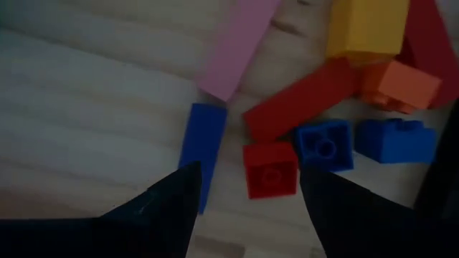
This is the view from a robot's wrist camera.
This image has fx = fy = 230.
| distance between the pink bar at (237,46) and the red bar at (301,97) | 5 centimetres |
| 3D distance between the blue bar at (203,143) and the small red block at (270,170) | 5 centimetres |
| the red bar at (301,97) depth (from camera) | 15 centimetres |
